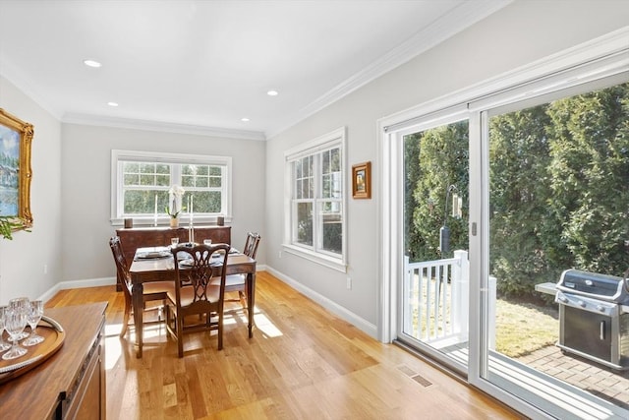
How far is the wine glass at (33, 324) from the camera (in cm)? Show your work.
Edges: (40, 300), (32, 346)
Physical span ≈ 17.1 cm
Apparent span = √((40 − 32)² + (346 − 300)²) = 47 px
Focal length ≈ 330 px
Distance from the camera = focal length × physical span / apparent span = 330 × 17.1 / 47 = 120.1 cm
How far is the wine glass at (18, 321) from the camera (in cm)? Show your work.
Edges: (18, 297), (17, 340)
Physical span ≈ 15.1 cm
Apparent span = √((18 − 17)² + (340 − 297)²) = 43 px
Distance from the camera = focal length × physical span / apparent span = 330 × 15.1 / 43 = 115.9 cm
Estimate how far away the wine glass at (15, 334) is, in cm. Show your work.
Edges: (17, 306), (14, 359)
Physical span ≈ 17.5 cm
Apparent span = √((17 − 14)² + (359 − 306)²) = 53 px
Distance from the camera = focal length × physical span / apparent span = 330 × 17.5 / 53 = 109.0 cm
